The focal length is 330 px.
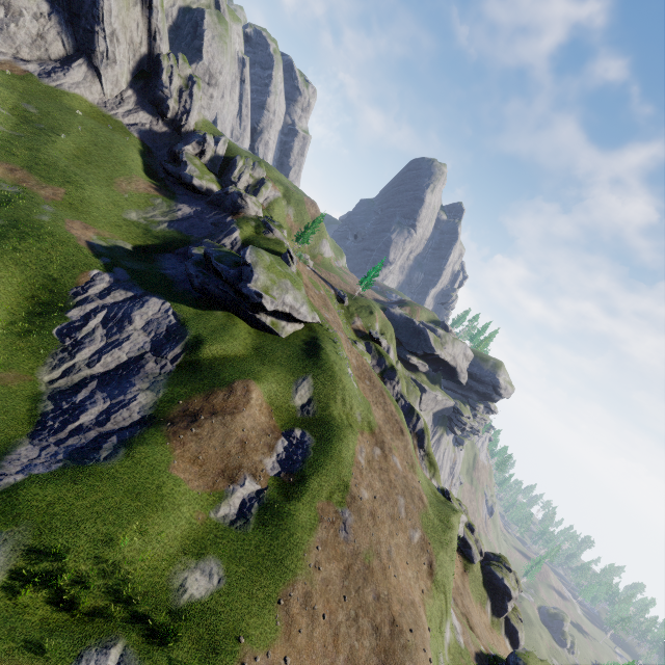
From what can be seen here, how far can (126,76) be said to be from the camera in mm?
58094

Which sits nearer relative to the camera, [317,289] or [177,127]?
[317,289]

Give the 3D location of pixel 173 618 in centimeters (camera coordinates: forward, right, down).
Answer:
(1512, -726, 1302)

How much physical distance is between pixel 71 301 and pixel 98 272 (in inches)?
166

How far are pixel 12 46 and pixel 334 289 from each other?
61.5 meters

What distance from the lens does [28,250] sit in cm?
3092

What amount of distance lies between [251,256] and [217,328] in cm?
877

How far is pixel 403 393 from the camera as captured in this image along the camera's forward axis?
55.4 meters

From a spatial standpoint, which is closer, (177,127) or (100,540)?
(100,540)

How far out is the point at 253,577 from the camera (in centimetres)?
1830

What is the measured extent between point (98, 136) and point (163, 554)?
60.1 meters

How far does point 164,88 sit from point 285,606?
76.6 meters

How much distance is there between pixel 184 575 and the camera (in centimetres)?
1689

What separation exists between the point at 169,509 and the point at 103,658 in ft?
22.1

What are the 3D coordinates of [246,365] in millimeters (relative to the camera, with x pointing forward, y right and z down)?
(32219, -8306, 3172)

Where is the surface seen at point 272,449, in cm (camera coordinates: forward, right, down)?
(2741, -492, 964)

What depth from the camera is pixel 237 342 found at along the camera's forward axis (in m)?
33.9

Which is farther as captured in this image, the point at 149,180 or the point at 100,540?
the point at 149,180

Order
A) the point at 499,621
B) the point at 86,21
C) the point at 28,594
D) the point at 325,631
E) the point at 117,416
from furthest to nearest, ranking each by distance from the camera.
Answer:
the point at 86,21 → the point at 499,621 → the point at 117,416 → the point at 325,631 → the point at 28,594

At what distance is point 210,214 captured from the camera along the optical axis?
53.5 meters

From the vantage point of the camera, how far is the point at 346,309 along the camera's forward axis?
6425 cm

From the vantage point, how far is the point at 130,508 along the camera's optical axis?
17578mm

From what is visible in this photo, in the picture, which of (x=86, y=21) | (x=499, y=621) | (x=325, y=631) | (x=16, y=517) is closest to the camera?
(x=16, y=517)
